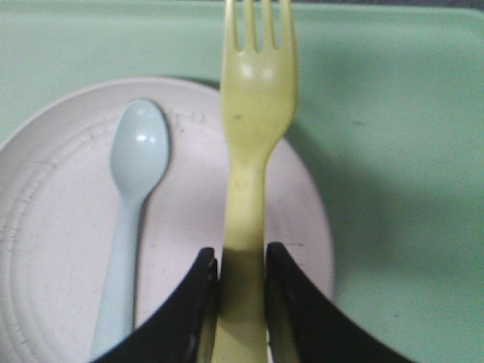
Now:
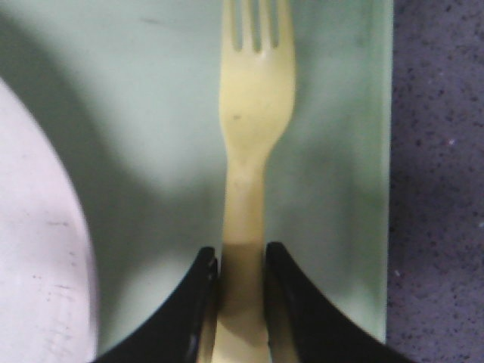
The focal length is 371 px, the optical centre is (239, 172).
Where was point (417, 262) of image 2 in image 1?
out of view
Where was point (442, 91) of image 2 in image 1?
out of view
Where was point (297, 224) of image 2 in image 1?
[453, 261]
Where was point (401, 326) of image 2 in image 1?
out of view
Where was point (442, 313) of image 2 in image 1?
out of view
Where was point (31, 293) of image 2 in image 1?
hidden
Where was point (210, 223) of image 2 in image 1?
[388, 255]
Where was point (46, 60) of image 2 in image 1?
[288, 140]
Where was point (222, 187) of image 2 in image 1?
[397, 230]
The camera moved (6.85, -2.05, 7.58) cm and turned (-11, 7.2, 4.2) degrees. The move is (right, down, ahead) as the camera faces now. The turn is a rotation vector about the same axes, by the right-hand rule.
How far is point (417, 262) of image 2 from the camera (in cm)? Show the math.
Same point in image 1: out of view, so can't triangulate
Depth by eye ~ 15.5 cm
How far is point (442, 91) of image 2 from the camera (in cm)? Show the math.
Same point in image 1: out of view, so can't triangulate
Depth by eye ~ 14.9 cm
